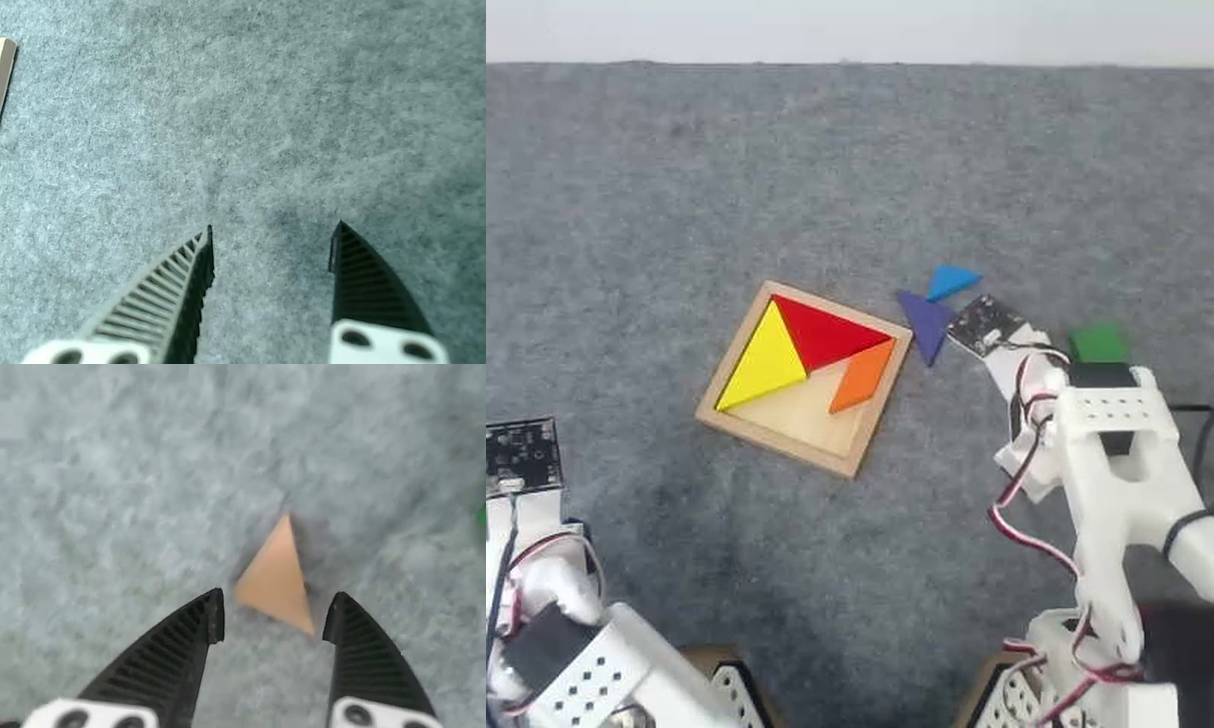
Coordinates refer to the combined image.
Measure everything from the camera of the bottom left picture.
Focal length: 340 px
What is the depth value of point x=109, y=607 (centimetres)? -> 13.2 cm
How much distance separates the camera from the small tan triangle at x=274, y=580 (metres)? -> 0.116 m
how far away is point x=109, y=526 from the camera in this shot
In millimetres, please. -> 120 mm
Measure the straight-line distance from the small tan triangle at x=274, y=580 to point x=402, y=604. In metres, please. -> 0.056 m
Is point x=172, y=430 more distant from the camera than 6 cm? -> Yes
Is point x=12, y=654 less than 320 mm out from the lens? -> Yes
